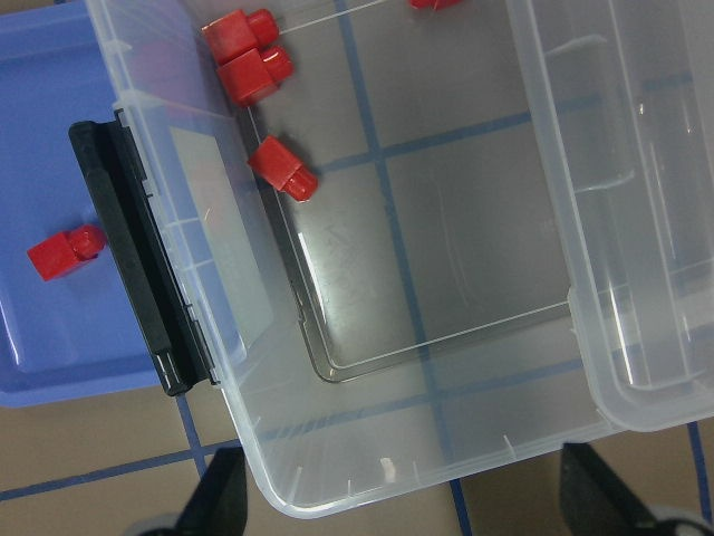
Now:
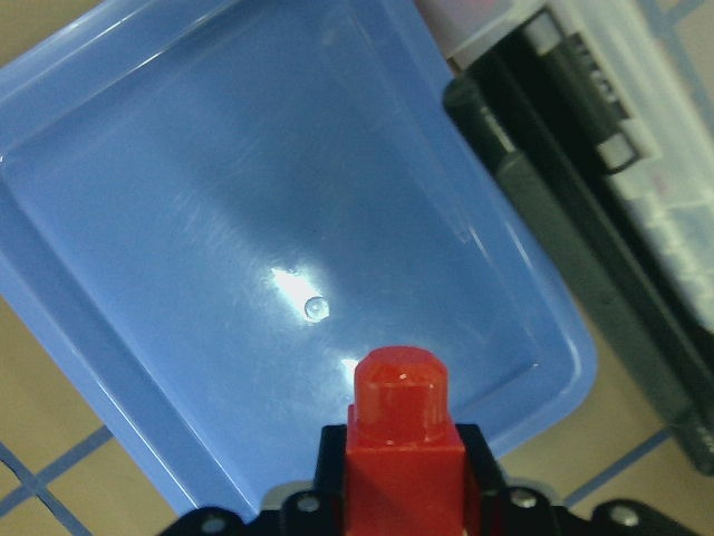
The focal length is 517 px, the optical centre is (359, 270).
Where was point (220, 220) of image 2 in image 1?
[58, 161]
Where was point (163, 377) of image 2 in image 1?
out of view
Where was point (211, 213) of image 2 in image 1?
[54, 155]
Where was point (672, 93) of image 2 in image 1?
[160, 168]
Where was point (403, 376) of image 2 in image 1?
moved
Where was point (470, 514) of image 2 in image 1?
on the gripper
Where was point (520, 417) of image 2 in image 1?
hidden
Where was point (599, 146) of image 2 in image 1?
[142, 183]
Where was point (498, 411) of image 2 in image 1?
hidden
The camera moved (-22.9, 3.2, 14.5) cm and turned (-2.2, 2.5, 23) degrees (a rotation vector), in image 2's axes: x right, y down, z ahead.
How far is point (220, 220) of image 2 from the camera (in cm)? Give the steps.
In image 1: (58, 161)
Lens distortion: small
With the camera's turn undone = (58, 161) rotated by (2.2, -2.5, -23) degrees = (3, 273)
Disparity in x = 3 - 220 = -217 px
Pixels from centre = 3 - 359 = -356 px
Depth = (focal length * move right - pixels from centre * move ahead) / disparity = (517 * (-22.9) - (-356) * 14.5) / (-217) = (-11839.3 - (-5162)) / (-217) = -6677.3 / (-217) = 30.8 cm
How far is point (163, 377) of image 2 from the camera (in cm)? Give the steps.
In image 1: out of view, so can't triangulate
Depth by eye ≈ 31.8 cm
